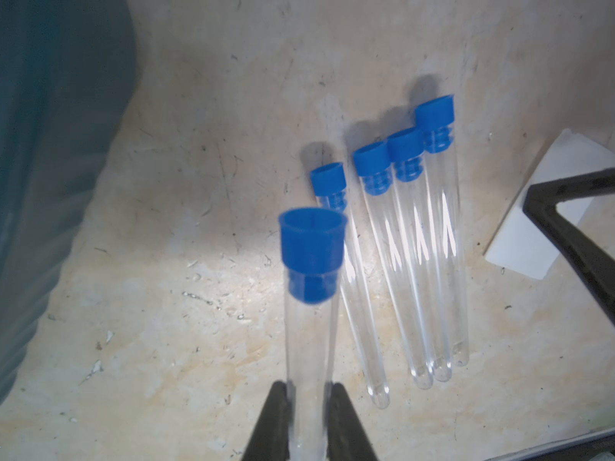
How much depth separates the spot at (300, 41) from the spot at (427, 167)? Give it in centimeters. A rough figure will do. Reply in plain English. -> The spot at (427, 167) sits deeper in the scene than the spot at (300, 41), by 3 centimetres.
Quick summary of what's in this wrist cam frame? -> A dark gripper holds a clear tube with a blue cap above a pale speckled surface, where four similar tubes lie near a white rectangular item, a black angled object and a large teal object.
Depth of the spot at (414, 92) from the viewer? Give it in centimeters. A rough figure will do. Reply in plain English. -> Measured from the camera, the spot at (414, 92) is 12 centimetres away.
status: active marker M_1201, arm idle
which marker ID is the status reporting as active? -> The active marker is M_1201.
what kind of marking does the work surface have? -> Small dark specks and scratches
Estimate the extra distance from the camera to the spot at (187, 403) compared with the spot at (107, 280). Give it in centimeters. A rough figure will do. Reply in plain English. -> Subtracting the depth of the spot at (107, 280) from that of the spot at (187, 403) gives 3 centimetres.
